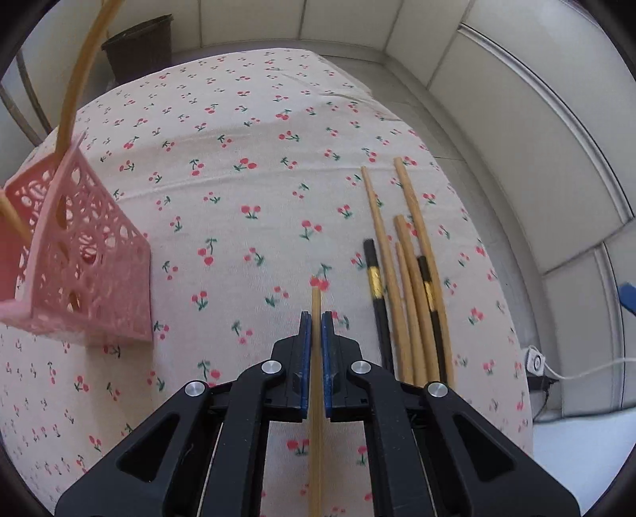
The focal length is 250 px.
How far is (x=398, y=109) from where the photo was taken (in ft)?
2.379

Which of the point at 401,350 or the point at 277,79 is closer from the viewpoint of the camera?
the point at 401,350

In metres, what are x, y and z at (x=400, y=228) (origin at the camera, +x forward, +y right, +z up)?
(0.177, 0.062, 0.023)

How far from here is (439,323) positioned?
153mm

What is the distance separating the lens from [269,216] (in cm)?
16.6

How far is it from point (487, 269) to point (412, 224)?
0.278ft

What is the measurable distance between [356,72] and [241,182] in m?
0.987

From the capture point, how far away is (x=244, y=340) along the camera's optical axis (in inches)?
5.22

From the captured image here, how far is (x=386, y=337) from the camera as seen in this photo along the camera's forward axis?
145mm

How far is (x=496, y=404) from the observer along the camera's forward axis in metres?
0.135

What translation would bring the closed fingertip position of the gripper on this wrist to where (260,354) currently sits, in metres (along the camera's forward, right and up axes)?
(0.001, -0.033, -0.020)

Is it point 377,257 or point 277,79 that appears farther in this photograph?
point 277,79

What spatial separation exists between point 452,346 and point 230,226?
179 millimetres

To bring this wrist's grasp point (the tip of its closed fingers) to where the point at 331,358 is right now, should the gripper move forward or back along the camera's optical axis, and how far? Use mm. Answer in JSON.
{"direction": "back", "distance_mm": 48}

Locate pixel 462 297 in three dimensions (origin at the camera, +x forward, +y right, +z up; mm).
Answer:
(168, 113, -30)

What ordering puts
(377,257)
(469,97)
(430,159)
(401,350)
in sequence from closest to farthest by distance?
(401,350), (377,257), (430,159), (469,97)

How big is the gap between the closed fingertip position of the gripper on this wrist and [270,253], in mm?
55

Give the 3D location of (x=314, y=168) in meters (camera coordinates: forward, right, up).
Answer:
(0.189, -0.003, 0.074)

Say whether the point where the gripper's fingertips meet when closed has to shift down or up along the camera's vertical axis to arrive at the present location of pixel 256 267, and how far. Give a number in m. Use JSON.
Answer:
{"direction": "up", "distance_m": 0.030}

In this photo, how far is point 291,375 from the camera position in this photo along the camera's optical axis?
0.249 feet

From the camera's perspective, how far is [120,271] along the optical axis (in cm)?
9.7

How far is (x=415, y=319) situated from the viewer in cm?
15.0

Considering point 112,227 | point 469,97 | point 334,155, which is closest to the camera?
point 112,227

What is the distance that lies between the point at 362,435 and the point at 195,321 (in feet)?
0.403

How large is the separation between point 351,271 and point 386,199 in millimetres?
72

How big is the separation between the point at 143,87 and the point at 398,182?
35.2cm

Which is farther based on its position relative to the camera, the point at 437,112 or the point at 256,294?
the point at 437,112
